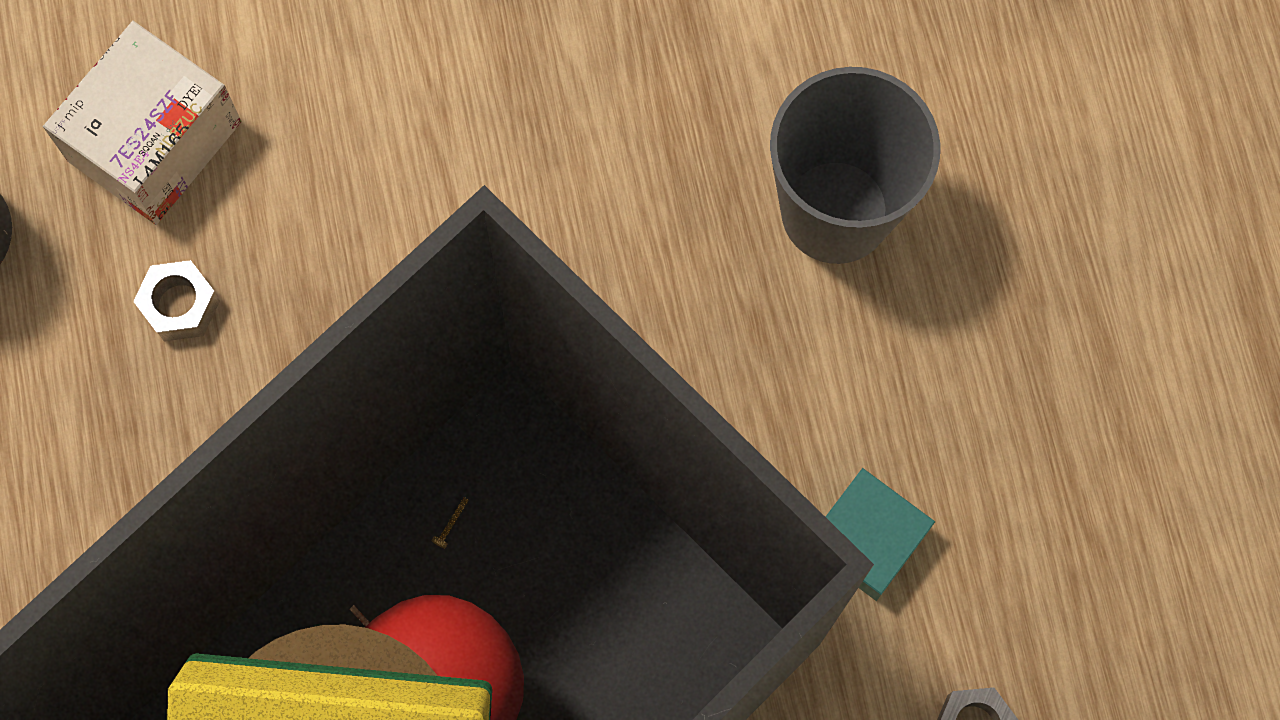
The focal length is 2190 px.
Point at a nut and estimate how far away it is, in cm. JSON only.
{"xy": [166, 281], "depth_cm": 101.8}
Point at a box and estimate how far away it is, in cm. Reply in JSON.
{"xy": [143, 122], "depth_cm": 99.8}
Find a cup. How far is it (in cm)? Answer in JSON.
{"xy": [851, 160], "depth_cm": 103.9}
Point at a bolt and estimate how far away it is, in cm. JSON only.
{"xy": [450, 525], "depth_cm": 99.3}
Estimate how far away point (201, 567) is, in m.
0.877
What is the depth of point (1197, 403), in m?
1.019
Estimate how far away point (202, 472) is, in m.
0.785
